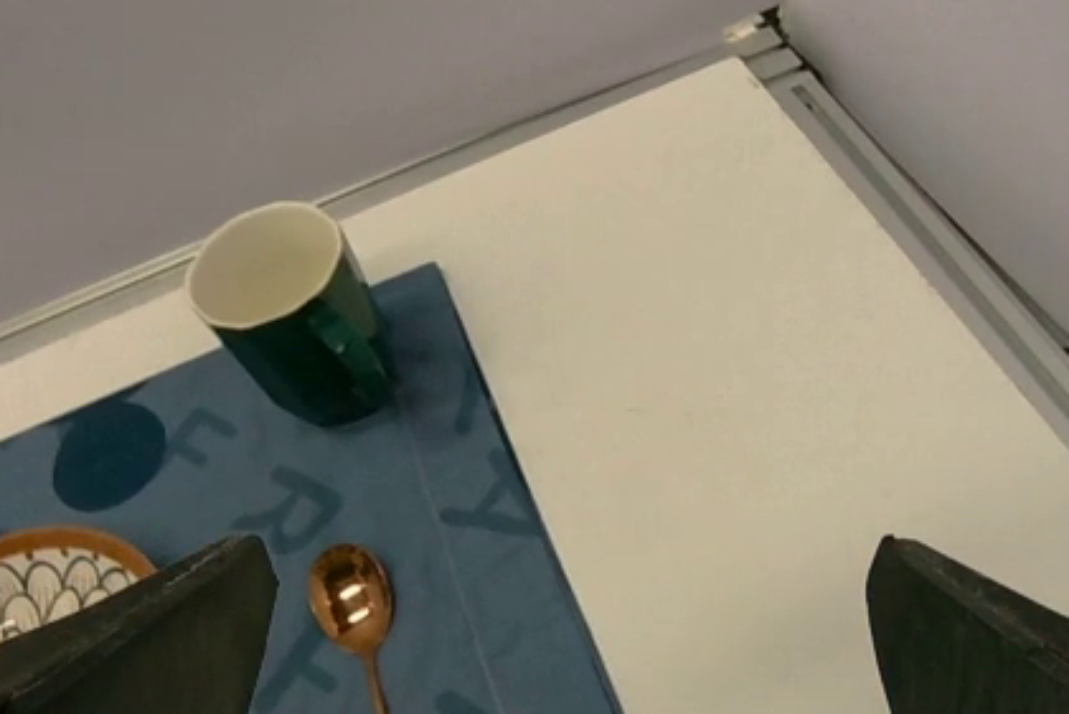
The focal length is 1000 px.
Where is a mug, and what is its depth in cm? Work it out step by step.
Pixel: (275, 280)
Edge pixels: (242, 213), (335, 422)
Apparent size = √((335 − 242)² + (422 − 213)²) = 229 px
True size ≈ 12.2 cm
Depth = focal length × true size ÷ apparent size = 1000 × 12.2 ÷ 229 = 53.3 cm
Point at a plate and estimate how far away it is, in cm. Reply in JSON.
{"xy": [16, 585], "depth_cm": 53.3}
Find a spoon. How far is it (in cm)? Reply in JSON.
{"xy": [349, 588], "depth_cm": 49.3}
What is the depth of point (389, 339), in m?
0.600
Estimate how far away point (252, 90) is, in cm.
62.8
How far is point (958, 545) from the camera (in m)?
0.461
